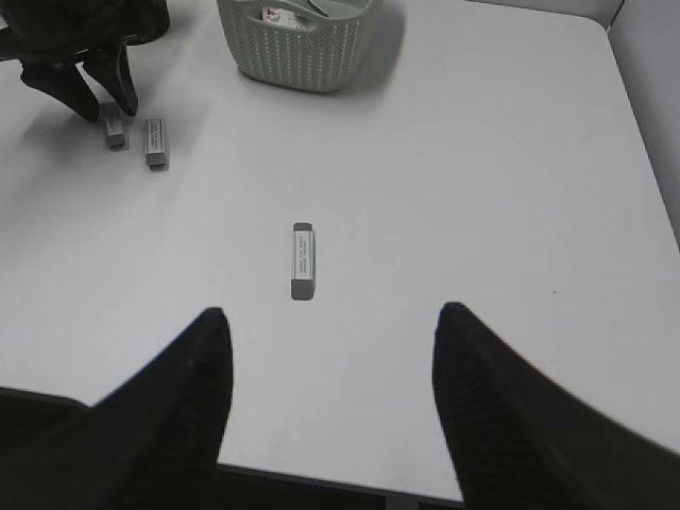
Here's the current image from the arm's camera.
To narrow the gripper's gap from the eraser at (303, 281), is a move to the left or to the right needed?
left
The eraser at (303, 281) needs to end up where the basket at (315, 58) is; how far left/right, up/down and forward/back should it go by the camera's axes? Report lengths in centimeters. Use signs: + is left and down and forward.
(-0.3, -19.7, 10.4)
